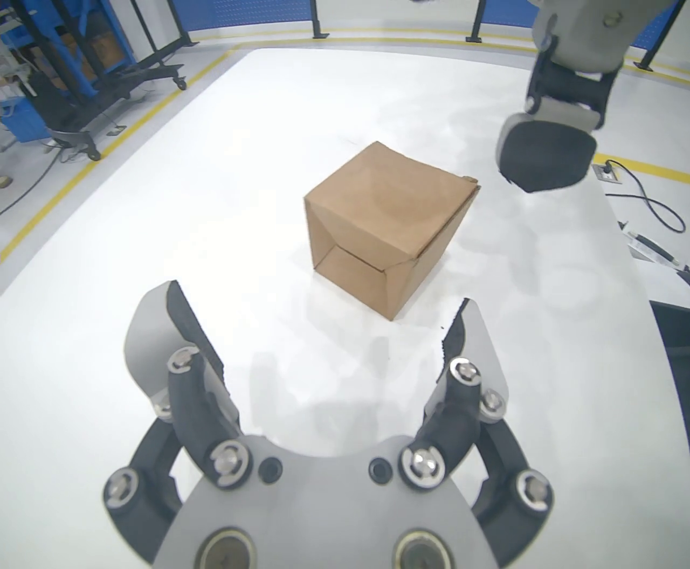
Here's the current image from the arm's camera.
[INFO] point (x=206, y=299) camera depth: 216 millimetres
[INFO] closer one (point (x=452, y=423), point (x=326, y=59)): Point (x=452, y=423)
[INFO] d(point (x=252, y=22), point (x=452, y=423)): 3776 millimetres
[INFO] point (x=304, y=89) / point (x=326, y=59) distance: 147 millimetres
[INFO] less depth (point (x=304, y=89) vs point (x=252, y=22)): Point (x=304, y=89)
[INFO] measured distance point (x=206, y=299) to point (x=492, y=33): 3346 millimetres
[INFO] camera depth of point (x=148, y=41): 2250 millimetres
